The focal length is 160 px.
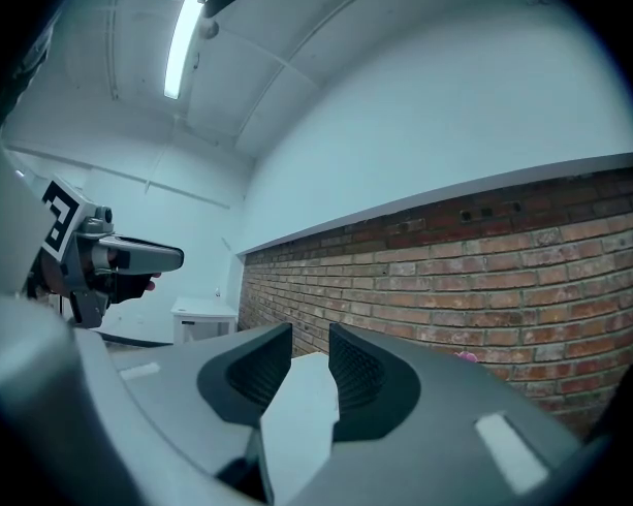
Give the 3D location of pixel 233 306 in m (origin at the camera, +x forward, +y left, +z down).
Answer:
(1.945, 1.138, 0.742)

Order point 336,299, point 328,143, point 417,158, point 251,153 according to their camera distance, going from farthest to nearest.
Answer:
point 251,153
point 328,143
point 336,299
point 417,158

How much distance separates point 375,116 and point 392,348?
3.120 ft

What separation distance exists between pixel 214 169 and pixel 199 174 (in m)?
0.233

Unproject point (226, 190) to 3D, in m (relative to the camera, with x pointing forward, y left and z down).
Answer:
(2.051, 1.354, -0.940)

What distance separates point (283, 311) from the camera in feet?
3.708

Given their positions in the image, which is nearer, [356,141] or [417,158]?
[417,158]

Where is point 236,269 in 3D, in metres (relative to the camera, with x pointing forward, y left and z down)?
(2.047, 1.121, 0.230)

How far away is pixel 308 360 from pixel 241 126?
273.8 centimetres

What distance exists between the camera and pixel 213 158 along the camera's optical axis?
1899 millimetres

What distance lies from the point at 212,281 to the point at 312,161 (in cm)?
192.0

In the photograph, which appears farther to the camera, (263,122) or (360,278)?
(263,122)

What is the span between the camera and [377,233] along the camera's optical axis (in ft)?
2.251

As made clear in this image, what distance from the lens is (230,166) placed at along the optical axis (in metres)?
2.094

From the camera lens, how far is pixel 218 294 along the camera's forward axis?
1.543 metres

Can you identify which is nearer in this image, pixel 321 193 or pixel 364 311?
pixel 364 311

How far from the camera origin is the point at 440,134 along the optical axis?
37.6 cm

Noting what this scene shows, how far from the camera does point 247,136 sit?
6.131ft

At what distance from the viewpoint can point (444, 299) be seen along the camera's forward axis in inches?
17.14

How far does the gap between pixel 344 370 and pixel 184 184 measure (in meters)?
2.601

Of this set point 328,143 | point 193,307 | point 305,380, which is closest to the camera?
point 305,380

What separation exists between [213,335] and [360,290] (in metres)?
2.152

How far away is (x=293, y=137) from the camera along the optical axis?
1.318 meters
